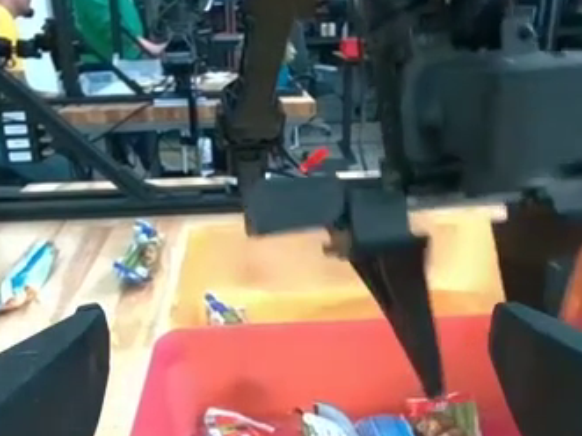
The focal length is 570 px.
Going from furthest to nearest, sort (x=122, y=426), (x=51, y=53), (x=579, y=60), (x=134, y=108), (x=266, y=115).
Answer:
1. (x=51, y=53)
2. (x=134, y=108)
3. (x=266, y=115)
4. (x=122, y=426)
5. (x=579, y=60)

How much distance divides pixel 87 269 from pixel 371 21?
0.45 m

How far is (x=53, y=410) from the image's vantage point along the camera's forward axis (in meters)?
0.08

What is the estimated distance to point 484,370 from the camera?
338 mm

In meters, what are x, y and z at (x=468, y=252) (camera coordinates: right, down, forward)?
(0.158, 0.031, 0.518)

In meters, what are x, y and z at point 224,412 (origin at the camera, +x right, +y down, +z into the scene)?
(-0.037, 0.109, 0.315)

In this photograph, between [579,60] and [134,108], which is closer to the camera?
[579,60]

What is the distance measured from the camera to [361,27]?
231 mm

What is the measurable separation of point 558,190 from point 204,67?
1.78 meters

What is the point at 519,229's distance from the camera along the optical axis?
233 millimetres

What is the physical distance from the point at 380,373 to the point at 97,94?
1.83 meters

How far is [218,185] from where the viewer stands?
806 mm

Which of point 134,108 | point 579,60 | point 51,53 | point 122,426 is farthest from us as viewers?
point 51,53

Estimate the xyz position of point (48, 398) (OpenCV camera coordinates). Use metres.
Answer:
(-0.034, 0.025, 0.077)

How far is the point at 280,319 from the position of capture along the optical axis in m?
0.49

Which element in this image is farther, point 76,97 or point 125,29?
point 125,29

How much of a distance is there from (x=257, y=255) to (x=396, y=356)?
0.706 feet

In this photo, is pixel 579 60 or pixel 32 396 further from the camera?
pixel 579 60

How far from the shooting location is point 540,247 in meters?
0.22

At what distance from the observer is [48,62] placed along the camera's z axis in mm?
2435

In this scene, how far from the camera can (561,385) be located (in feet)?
0.29

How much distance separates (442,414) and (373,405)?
0.146 ft

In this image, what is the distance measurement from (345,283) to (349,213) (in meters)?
0.32
